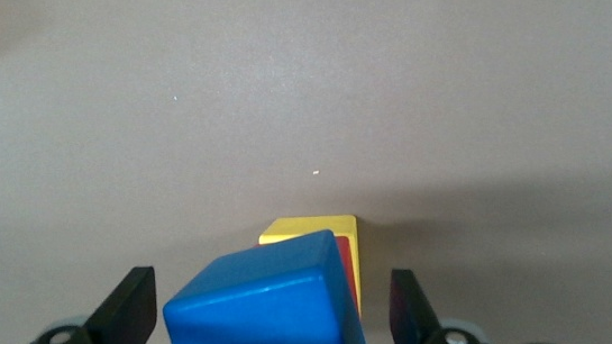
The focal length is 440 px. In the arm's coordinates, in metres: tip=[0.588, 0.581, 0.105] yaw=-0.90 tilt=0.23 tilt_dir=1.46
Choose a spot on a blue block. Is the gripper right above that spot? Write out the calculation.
Blue block: at (264, 331)
Where the gripper would land: (277, 283)
Gap right in the image ~ 0.005 m (measured parallel to the ground, though from here the point appears left of the landing spot)
Gap up in the image ~ 0.000 m
Image right, in the arm's axes = (cos(yaw), sin(yaw)) = (cos(-0.90), sin(-0.90)) = (0.622, -0.783)
Image up, in the arm's axes = (-sin(yaw), cos(yaw)) = (0.783, 0.622)
Move = gap right * image right + gap up * image up = 0.005 * (0.622, -0.783) + 0.000 * (0.783, 0.622) = (0.003, -0.004) m
New position = tip + move = (0.588, 0.581) + (0.003, -0.004) = (0.591, 0.577) m
Length of the move = sqrt(0.003**2 + (-0.004)**2) = 0.005 m
Lined up (within 0.02 m)? 0.005 < 0.02, so yes
